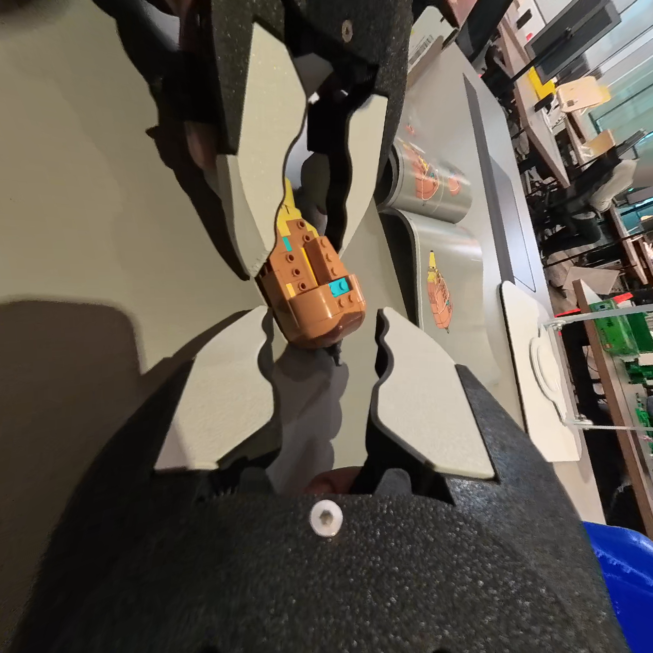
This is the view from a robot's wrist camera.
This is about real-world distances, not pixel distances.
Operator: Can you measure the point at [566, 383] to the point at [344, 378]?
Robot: about 434 mm
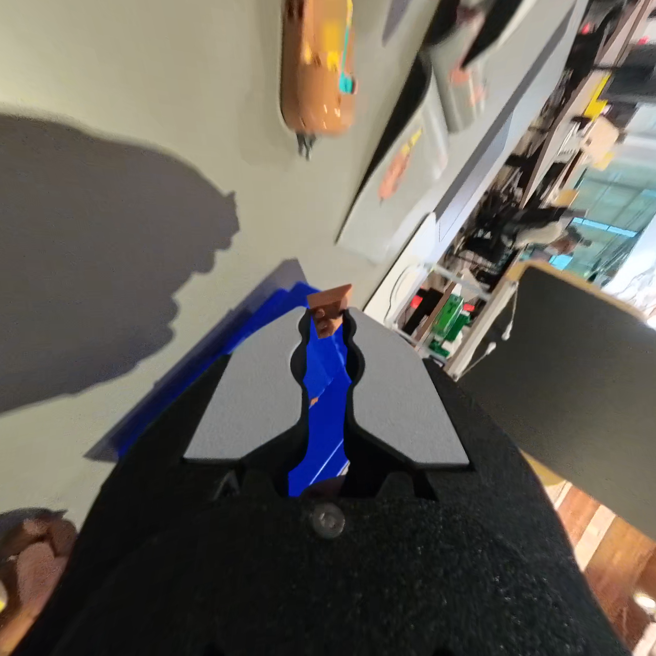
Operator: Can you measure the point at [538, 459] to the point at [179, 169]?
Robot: about 588 mm
